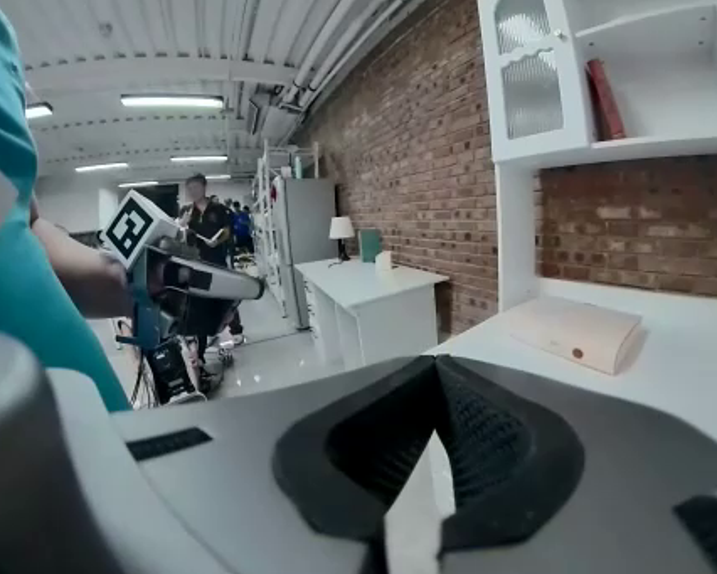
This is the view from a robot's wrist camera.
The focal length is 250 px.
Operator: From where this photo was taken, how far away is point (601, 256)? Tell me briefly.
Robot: Depth: 0.58m.
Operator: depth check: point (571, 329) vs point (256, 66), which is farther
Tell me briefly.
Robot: Point (256, 66) is deeper.
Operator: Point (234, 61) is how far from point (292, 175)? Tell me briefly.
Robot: That's roughly 1.40m.
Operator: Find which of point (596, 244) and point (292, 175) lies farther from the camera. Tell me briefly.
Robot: Point (292, 175), it's more distant.
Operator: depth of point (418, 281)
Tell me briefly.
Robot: That's 1.25m.
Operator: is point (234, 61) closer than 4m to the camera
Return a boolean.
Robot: True
